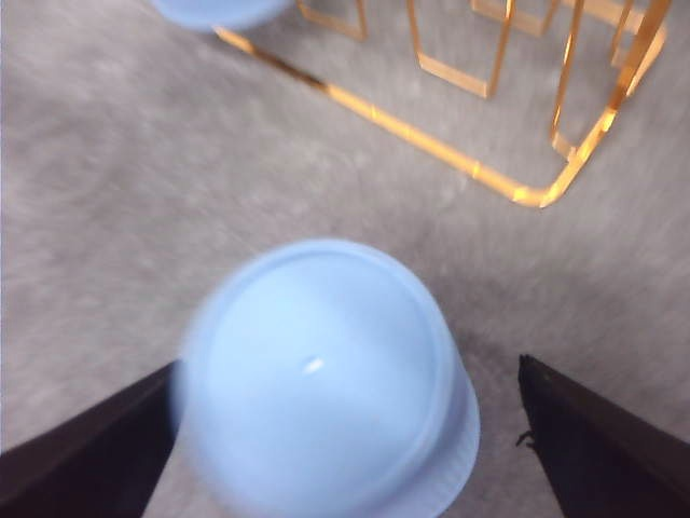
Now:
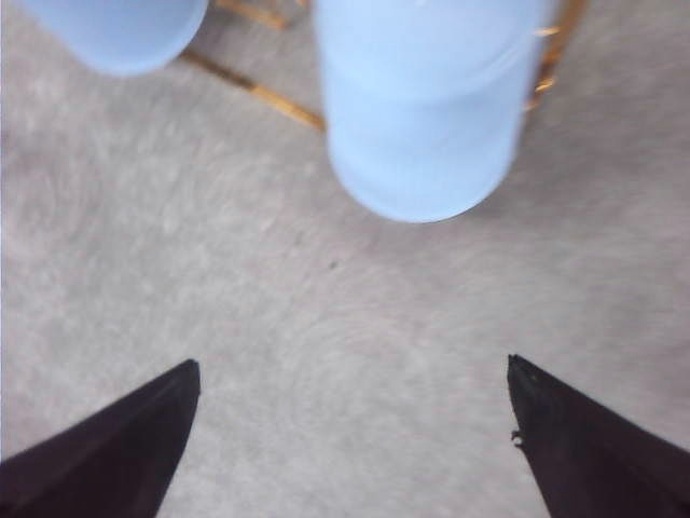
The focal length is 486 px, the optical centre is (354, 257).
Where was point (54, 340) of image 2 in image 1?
[15, 308]
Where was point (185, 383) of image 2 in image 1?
on the gripper
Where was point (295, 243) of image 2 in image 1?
[332, 230]
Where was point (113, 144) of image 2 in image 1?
[160, 119]
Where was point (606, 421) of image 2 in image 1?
on the gripper
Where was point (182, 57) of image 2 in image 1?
[253, 56]
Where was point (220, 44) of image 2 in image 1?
[296, 52]
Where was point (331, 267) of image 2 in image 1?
hidden
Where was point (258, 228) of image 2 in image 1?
[292, 211]
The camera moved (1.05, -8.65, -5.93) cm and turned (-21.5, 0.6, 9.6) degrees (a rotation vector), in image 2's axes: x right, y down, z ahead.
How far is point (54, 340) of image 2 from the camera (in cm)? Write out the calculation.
Match in image 1: (15, 308)
Lens distortion: small
Without the rotation = (15, 308) rotated by (21.5, -0.6, -9.6) degrees = (2, 182)
Parallax in y = 182 - 340 = -158 px
Pixels from centre = 182 - 257 = -75 px
Depth = (focal length * move down - pixels from centre * move ahead) / parallax = (486 * (-8.65) - (-75) * (-5.93)) / (-158) = (-4203.9 - 444.75) / (-158) = -4648.65 / (-158) = 29.4 cm
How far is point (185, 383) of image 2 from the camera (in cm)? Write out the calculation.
Match in image 1: it moves with the camera, so can't triangulate
Depth ~ 11.4 cm
